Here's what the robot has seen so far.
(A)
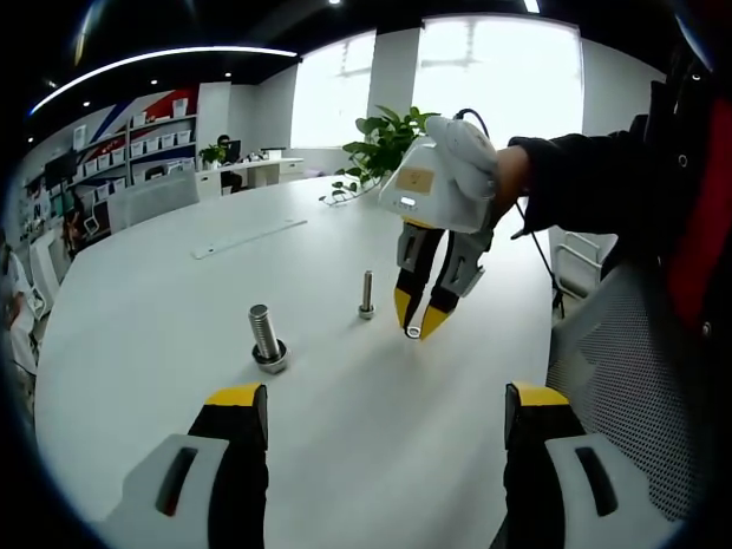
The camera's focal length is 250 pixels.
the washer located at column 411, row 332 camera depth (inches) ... 10.2
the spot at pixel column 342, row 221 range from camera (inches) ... 24.6
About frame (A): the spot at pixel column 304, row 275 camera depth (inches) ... 14.9
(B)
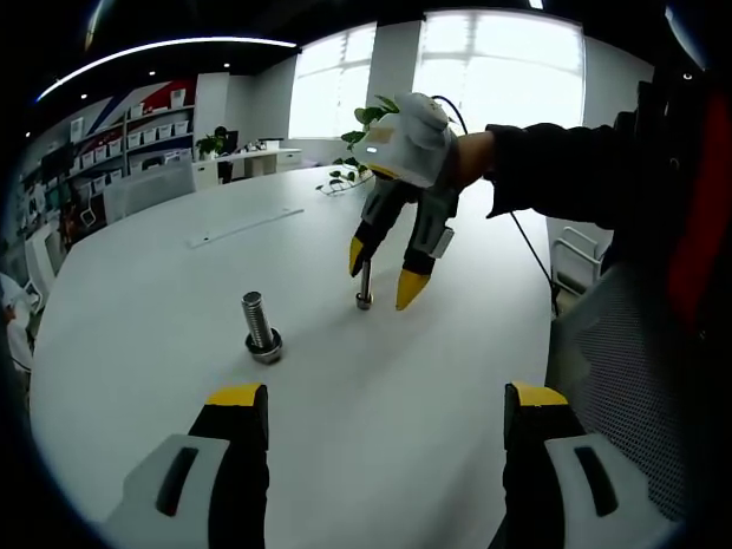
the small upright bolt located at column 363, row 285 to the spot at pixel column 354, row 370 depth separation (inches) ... 2.6
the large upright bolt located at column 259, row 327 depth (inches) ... 7.6
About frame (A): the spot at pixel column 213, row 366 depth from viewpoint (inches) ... 8.2
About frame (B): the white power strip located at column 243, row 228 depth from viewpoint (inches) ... 19.0
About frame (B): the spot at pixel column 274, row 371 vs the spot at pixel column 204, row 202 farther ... spot at pixel column 204, row 202
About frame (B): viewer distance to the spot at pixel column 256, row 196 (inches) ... 28.5
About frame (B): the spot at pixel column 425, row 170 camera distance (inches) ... 7.0
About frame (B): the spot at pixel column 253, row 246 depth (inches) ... 16.3
